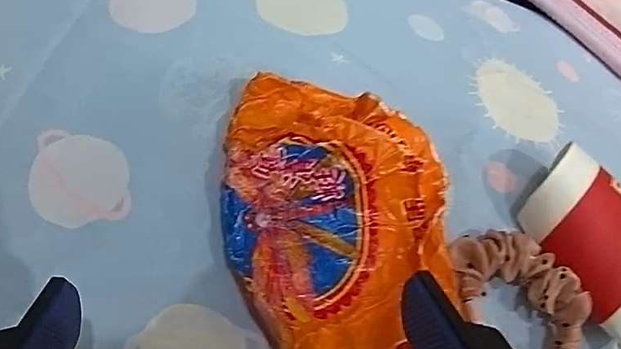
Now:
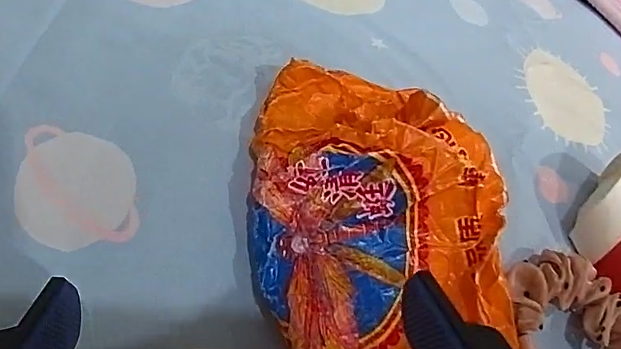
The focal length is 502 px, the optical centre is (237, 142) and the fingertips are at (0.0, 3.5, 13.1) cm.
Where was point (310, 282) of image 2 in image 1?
[272, 250]
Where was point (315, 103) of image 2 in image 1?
[280, 108]
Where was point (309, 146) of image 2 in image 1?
[270, 139]
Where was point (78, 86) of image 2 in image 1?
[80, 98]
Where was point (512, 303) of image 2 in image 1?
[454, 272]
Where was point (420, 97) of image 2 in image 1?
[365, 98]
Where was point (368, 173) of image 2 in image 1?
[319, 161]
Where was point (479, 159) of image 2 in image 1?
[419, 148]
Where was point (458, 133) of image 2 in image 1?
[399, 127]
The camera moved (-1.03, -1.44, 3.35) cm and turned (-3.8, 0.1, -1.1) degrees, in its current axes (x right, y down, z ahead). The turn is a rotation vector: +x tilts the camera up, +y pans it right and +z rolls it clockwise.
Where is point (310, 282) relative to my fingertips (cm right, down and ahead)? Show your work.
In image 1: (272, 250)
Lens distortion: small
Corrected for the turn = (272, 250) rotated by (3.8, -0.1, 1.1) degrees = (269, 216)
Disparity in y = 216 - 282 = -66 px
Pixels from centre = 216 - 142 = 74 px
Depth = (focal length × move down - pixels from centre × move ahead) / disparity = (502 × (-1.44) - 74 × 3.35) / (-66) = (-722.88 - 247.9) / (-66) = -970.78 / (-66) = 14.7 cm
Right of the camera = (x - centre x) × depth / focal length = (310 - 237) × 14.7 / 502 = 2.1 cm
Down from the camera = (y - centre y) × depth / focal length = (282 - 142) × 14.7 / 502 = 4.1 cm
Offset = (right, down, depth) - fingertips = (2.1, 4.1, 14.7) - (0.0, 3.5, 13.1) = (2.1, 0.6, 1.6) cm
Would closing now pinch that exact spot? maybe
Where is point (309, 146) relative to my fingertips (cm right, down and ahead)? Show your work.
In image 1: (270, 139)
Lens distortion: small
Corrected for the turn = (270, 139) rotated by (3.8, -0.1, 1.1) degrees = (270, 106)
Disparity in y = 106 - 146 = -40 px
Pixels from centre = 106 - 142 = -36 px
Depth = (focal length × move down - pixels from centre × move ahead) / disparity = (502 × (-1.44) - (-36) × 3.35) / (-40) = (-722.88 - (-120.6)) / (-40) = -602.28 / (-40) = 15.1 cm
Right of the camera = (x - centre x) × depth / focal length = (309 - 237) × 15.1 / 502 = 2.2 cm
Down from the camera = (y - centre y) × depth / focal length = (146 - 142) × 15.1 / 502 = 0.1 cm
Offset = (right, down, depth) - fingertips = (2.2, 0.1, 15.1) - (0.0, 3.5, 13.1) = (2.2, -3.4, 2.0) cm
Would closing now pinch that exact spot? no
